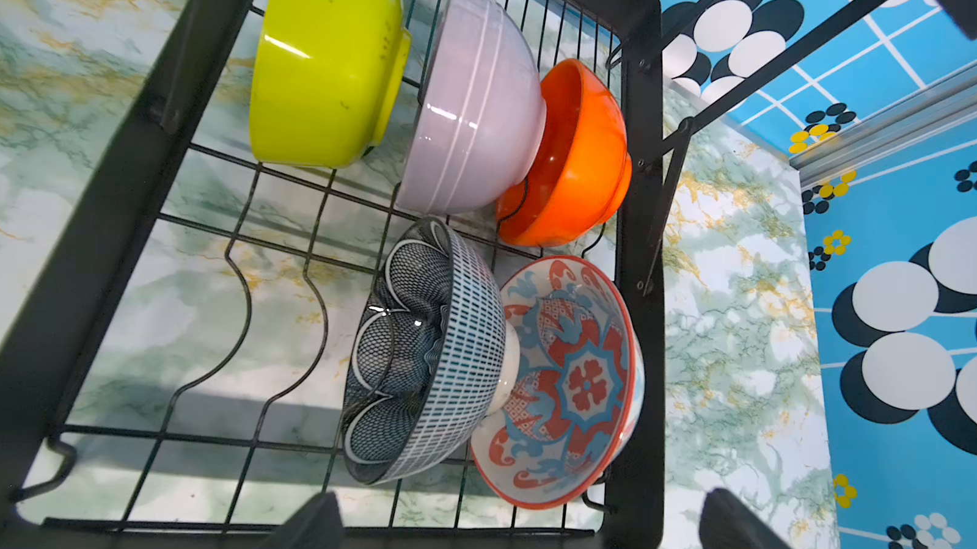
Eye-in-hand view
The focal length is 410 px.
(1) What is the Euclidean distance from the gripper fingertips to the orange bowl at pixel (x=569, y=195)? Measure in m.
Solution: Roughly 0.162 m.
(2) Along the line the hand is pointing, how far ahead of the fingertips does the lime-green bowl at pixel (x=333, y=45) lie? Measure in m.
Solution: Roughly 0.129 m.
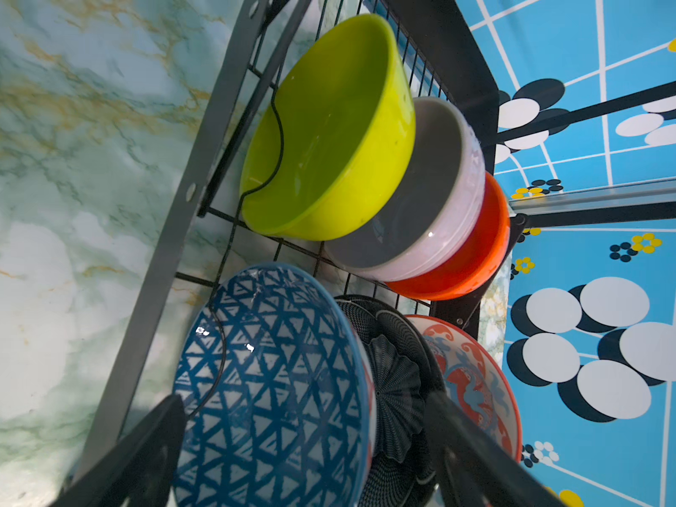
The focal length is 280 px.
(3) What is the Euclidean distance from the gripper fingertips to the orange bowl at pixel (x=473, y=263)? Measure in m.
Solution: Roughly 0.169 m.
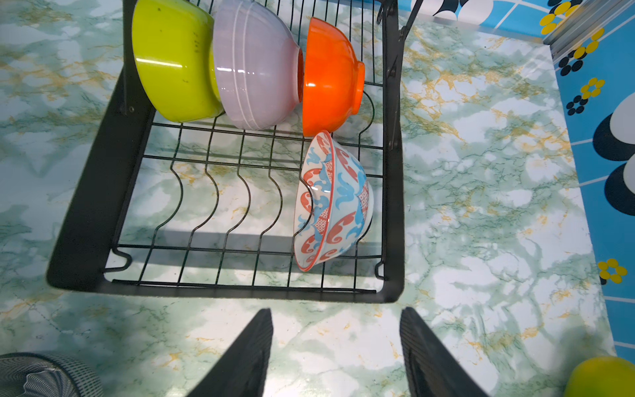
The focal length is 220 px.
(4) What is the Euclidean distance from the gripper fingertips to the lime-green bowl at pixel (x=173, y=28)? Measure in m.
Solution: Roughly 0.243 m.
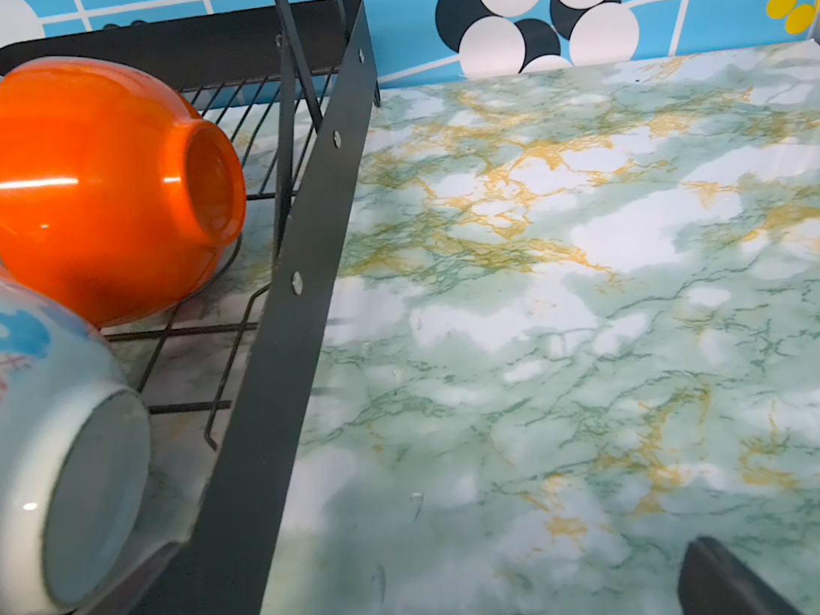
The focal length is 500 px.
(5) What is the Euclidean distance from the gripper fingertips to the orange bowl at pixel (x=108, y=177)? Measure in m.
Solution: Roughly 0.167 m.
